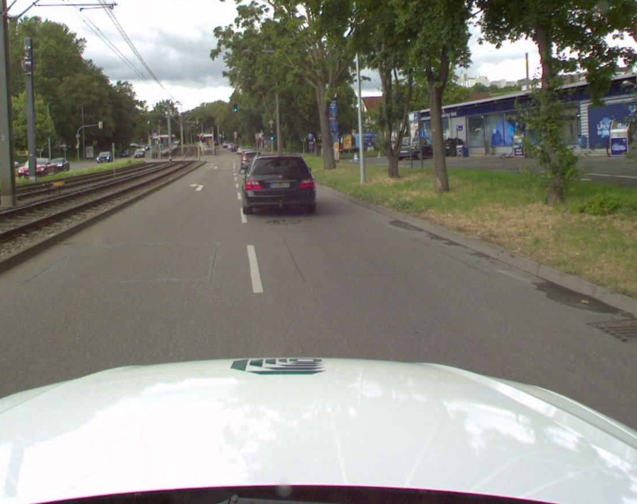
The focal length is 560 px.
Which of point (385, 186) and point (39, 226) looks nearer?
point (39, 226)

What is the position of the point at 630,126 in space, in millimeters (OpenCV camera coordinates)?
(4105, -1663, 7597)

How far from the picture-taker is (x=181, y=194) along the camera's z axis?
19.6m

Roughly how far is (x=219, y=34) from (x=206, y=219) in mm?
21998

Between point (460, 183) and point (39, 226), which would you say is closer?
point (39, 226)

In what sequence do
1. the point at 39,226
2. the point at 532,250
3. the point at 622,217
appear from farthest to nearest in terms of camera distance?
1. the point at 39,226
2. the point at 622,217
3. the point at 532,250

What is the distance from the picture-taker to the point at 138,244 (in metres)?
9.18

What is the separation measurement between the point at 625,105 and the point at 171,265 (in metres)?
6.16

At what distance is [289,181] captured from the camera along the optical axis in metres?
12.5

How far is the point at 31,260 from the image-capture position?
7.75 m

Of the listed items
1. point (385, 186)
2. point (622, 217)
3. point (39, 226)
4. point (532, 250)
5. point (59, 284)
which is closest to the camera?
point (59, 284)

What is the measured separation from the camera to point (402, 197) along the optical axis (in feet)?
47.4

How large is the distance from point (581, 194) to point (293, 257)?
19.4ft

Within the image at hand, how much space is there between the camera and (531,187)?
1181 cm

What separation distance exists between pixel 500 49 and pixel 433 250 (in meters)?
9.35

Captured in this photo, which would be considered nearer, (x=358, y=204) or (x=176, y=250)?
(x=176, y=250)

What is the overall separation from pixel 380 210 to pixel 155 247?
21.1 feet

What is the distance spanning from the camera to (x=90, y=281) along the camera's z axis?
6.58 metres

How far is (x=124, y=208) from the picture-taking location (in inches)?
588

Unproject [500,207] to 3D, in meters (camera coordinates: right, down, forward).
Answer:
(3.48, -0.89, 11.19)

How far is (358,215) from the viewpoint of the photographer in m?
12.9

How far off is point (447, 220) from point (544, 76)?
10.1ft

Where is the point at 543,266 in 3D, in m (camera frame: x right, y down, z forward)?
(2.58, 0.12, 6.87)
